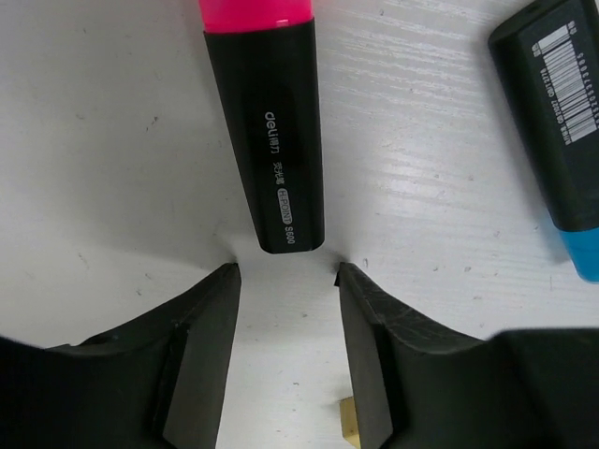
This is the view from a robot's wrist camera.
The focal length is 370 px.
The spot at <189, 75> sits 10.5 centimeters from the camera.
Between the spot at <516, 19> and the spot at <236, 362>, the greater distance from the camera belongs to the spot at <236, 362>.
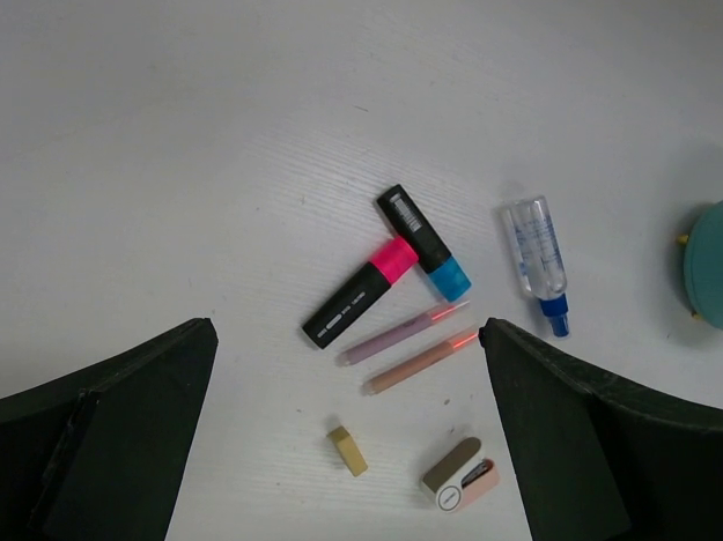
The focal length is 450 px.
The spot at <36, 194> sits 28.7 centimeters from the camera.
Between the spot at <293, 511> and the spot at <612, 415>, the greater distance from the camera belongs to the spot at <293, 511>.
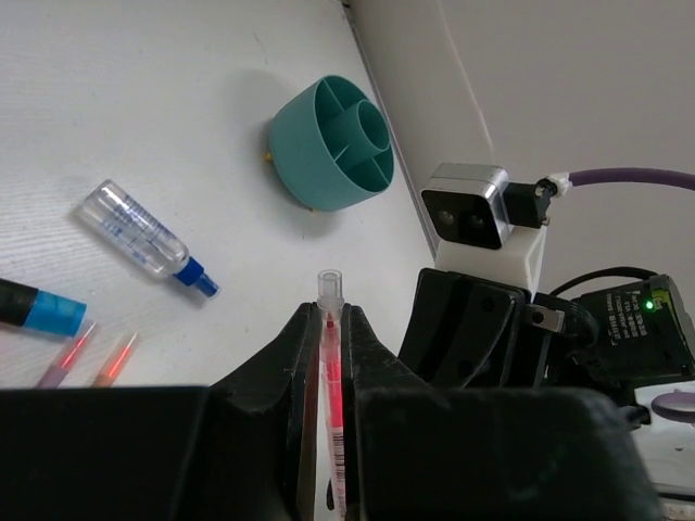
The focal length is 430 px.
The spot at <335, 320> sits 13.8 centimeters from the camera.
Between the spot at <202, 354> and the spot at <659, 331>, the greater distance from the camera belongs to the spot at <202, 354>.
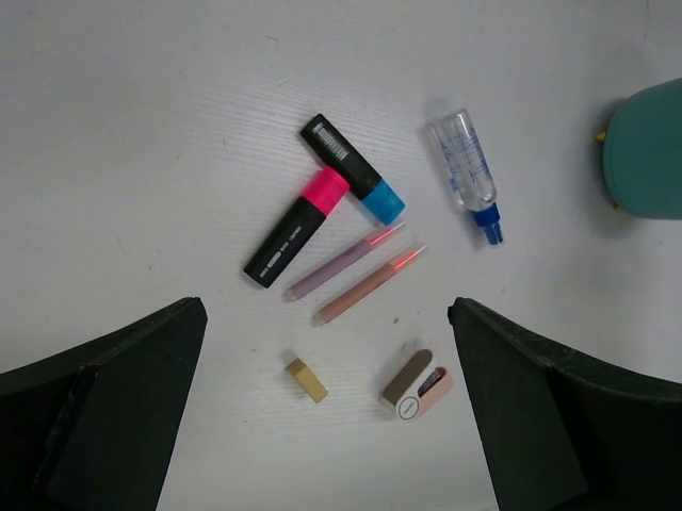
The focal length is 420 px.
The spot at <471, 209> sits 38.5 centimeters from the camera.
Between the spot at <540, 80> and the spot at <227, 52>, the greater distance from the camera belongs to the spot at <540, 80>.
